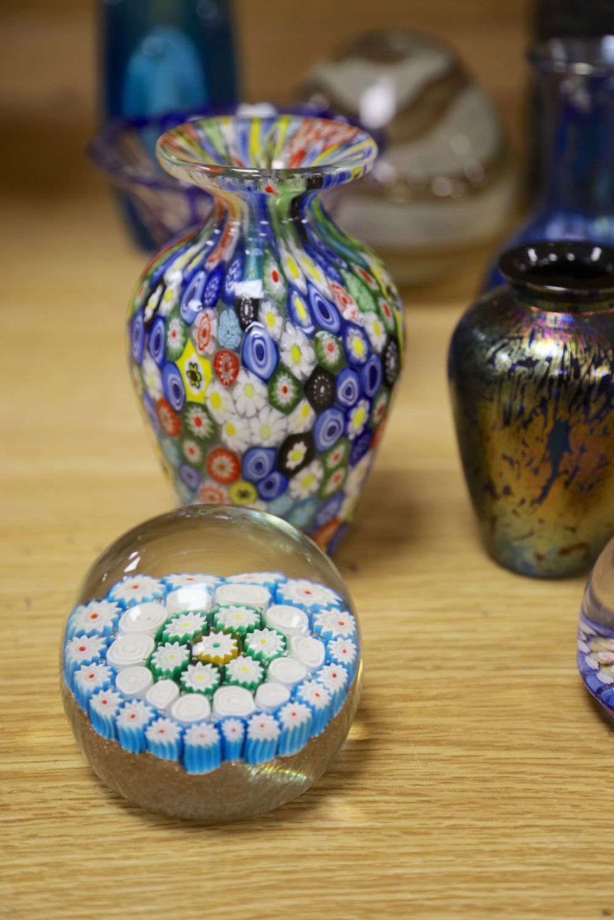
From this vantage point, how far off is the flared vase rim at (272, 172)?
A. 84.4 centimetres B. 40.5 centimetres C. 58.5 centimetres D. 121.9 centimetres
B

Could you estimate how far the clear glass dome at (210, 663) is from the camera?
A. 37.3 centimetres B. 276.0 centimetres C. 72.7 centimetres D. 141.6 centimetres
A

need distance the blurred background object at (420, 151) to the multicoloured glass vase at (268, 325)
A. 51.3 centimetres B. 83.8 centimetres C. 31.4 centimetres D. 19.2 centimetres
D

